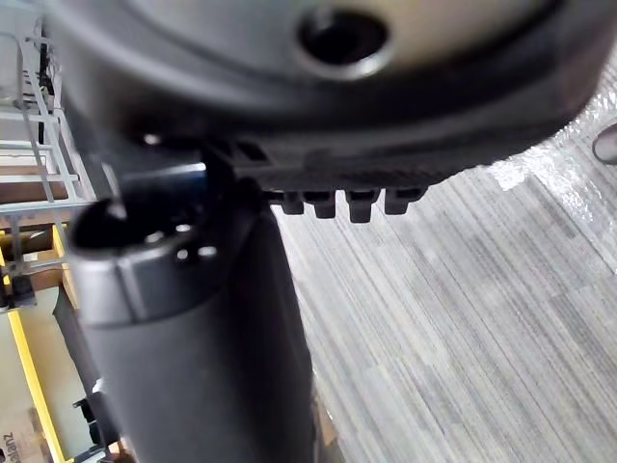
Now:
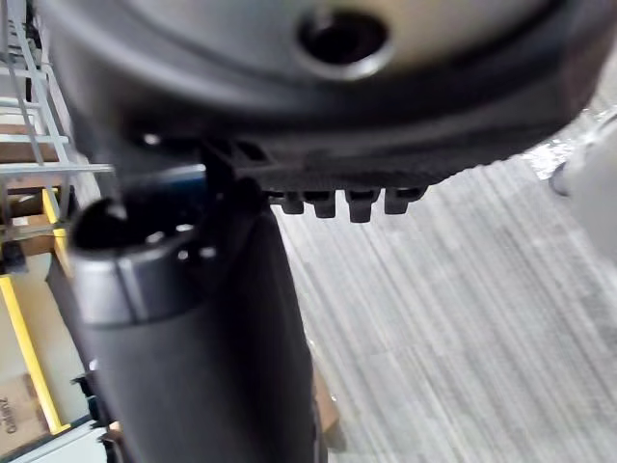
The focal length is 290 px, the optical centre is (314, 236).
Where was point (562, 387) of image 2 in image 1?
[540, 388]
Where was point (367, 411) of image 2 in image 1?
[365, 428]
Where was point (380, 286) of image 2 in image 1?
[366, 300]
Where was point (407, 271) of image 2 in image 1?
[389, 283]
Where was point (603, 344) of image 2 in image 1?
[570, 342]
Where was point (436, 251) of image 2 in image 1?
[412, 263]
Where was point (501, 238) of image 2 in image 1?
[467, 247]
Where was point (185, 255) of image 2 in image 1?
on the gripper
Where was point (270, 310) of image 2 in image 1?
on the gripper
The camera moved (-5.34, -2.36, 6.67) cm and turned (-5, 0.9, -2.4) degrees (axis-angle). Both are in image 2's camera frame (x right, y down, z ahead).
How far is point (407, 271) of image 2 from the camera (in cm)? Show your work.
In image 1: (389, 283)
Lens distortion: small
With the camera's turn undone = (389, 283) rotated by (5, -0.9, 2.4) degrees = (382, 260)
Disparity in x = 382 - 407 = -25 px
Pixels from centre = 382 - 314 = 68 px
Depth = (focal length * move right - pixels from centre * move ahead) / disparity = (290 * (-5.34) - 68 * 6.67) / (-25) = (-1548.6 - 453.56) / (-25) = -2002.16 / (-25) = 80.1 cm
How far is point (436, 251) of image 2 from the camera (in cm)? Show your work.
In image 1: (412, 263)
Lens distortion: small
With the camera's turn undone = (412, 263) rotated by (5, -0.9, 2.4) degrees = (406, 241)
Disparity in x = 406 - 436 = -30 px
Pixels from centre = 406 - 314 = 92 px
Depth = (focal length * move right - pixels from centre * move ahead) / disparity = (290 * (-5.34) - 92 * 6.67) / (-30) = (-1548.6 - 613.64) / (-30) = -2162.24 / (-30) = 72.1 cm
